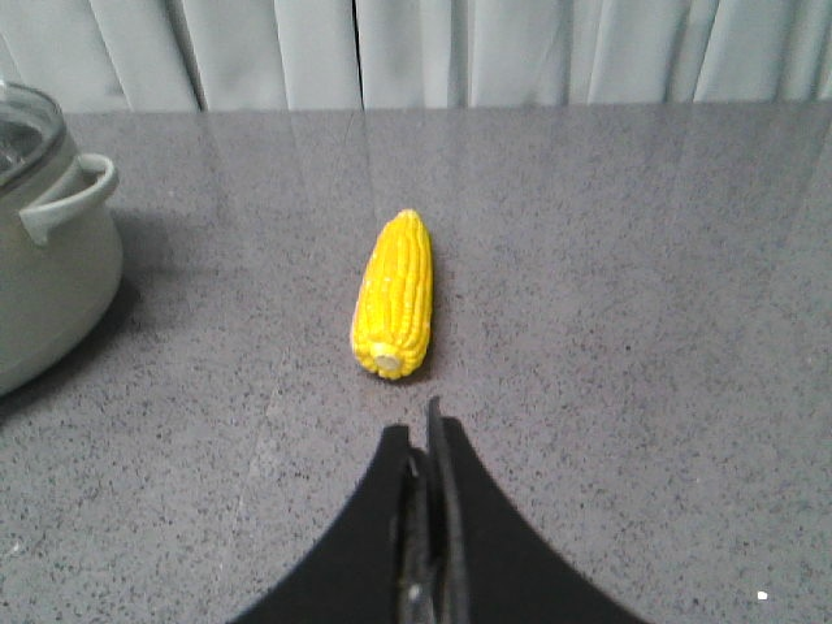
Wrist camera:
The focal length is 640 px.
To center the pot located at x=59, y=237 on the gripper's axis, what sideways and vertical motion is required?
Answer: 8.8 in to the left, 1.3 in down
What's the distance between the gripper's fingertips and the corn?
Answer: 11.4 in
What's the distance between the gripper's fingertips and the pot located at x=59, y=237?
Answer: 14.3 in
